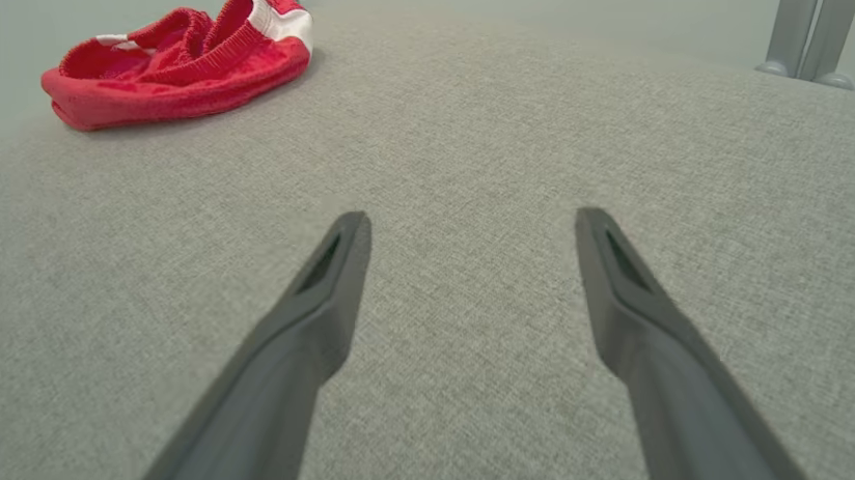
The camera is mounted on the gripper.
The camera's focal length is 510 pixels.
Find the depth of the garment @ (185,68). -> The depth is 0.356 meters.
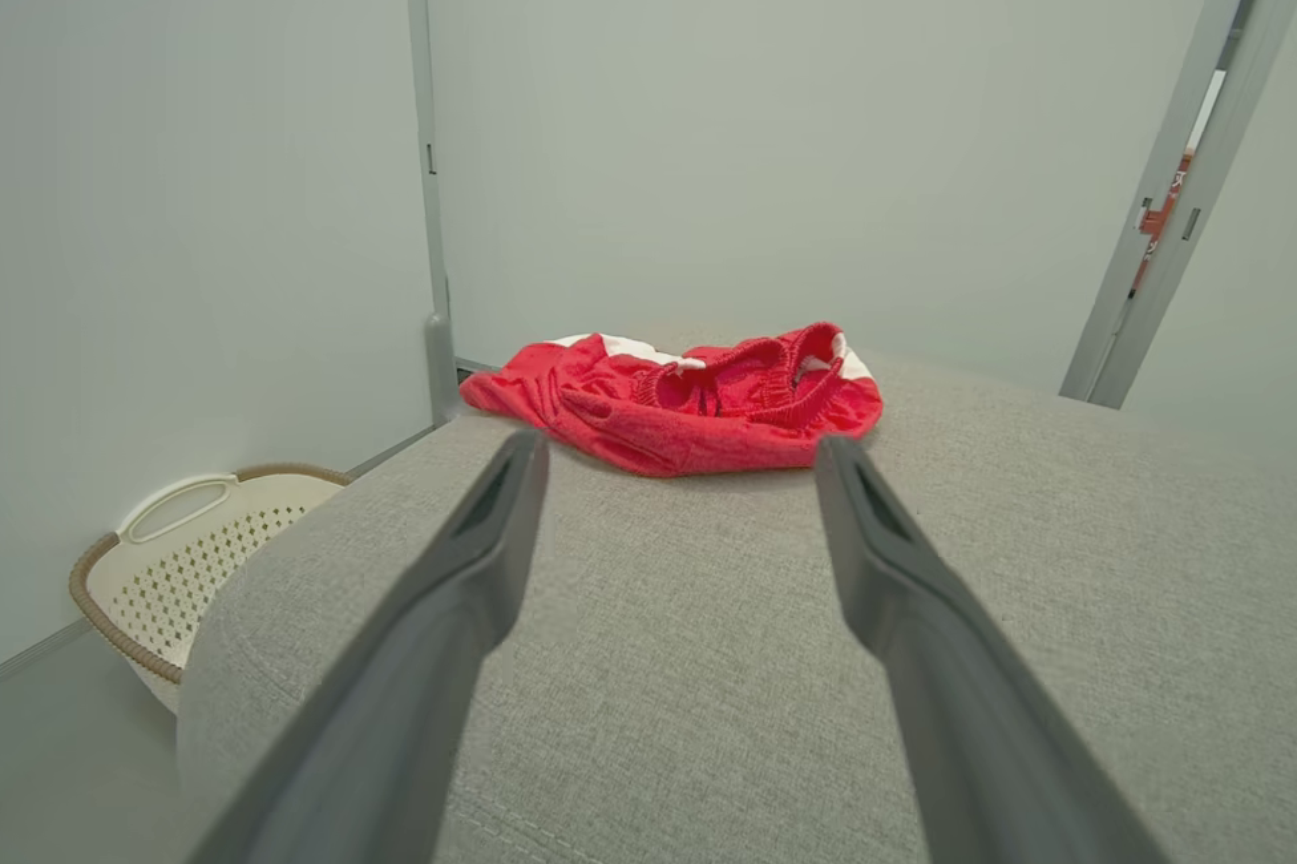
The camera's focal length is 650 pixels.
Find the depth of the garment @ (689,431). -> The depth is 0.349 meters.
